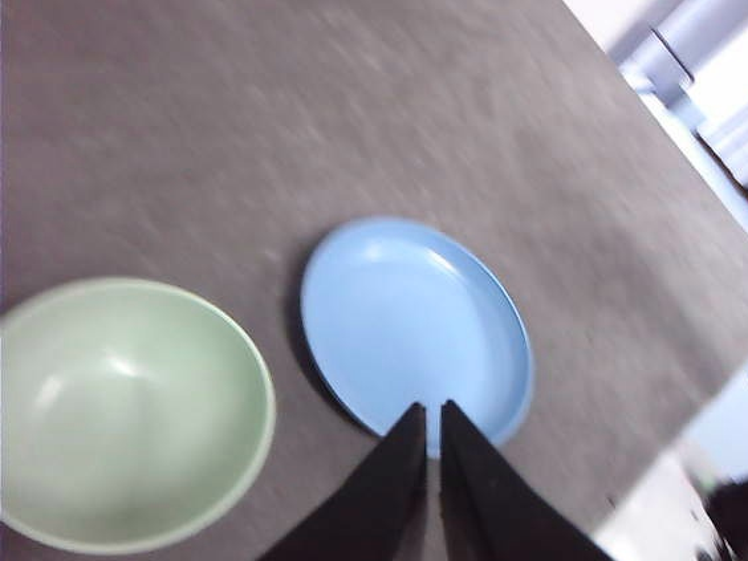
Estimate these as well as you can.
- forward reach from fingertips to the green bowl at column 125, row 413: 18 cm
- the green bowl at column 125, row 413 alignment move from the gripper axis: left by 17 cm; down by 12 cm
